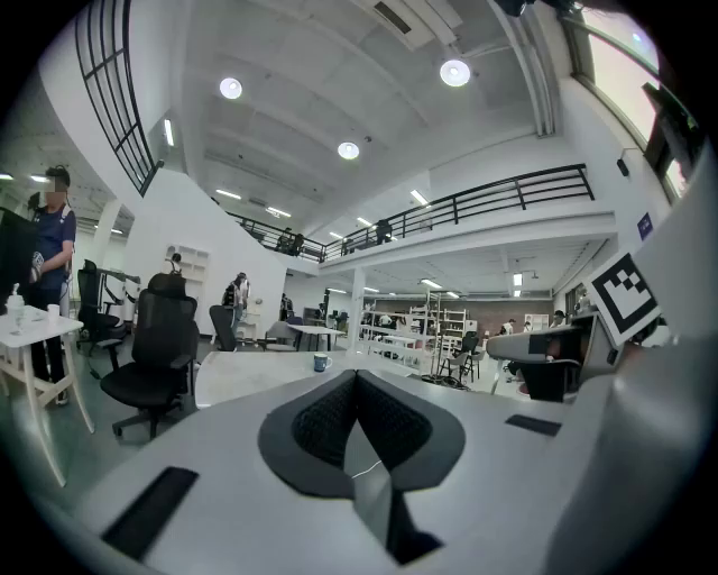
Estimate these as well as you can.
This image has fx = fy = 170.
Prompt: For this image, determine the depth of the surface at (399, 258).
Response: approximately 11.8 feet

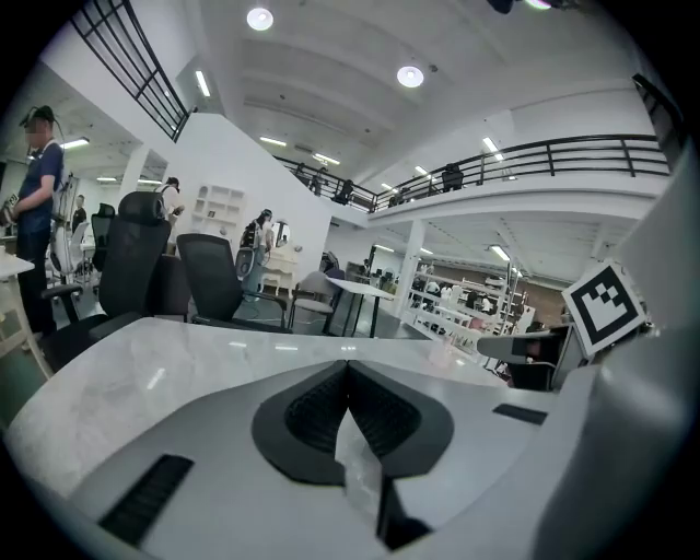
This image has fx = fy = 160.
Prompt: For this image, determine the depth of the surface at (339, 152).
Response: approximately 19.8 feet

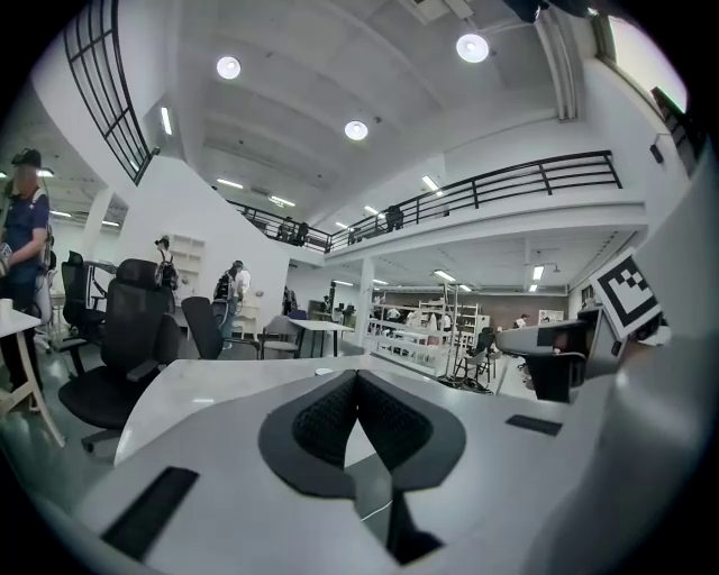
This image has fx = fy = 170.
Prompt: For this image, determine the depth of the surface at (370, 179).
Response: approximately 16.0 feet

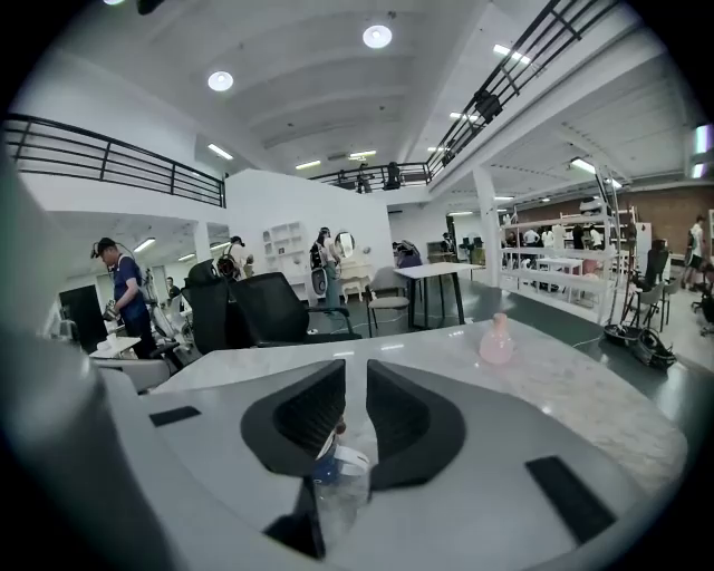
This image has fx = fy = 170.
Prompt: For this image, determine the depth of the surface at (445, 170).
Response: approximately 10.6 feet

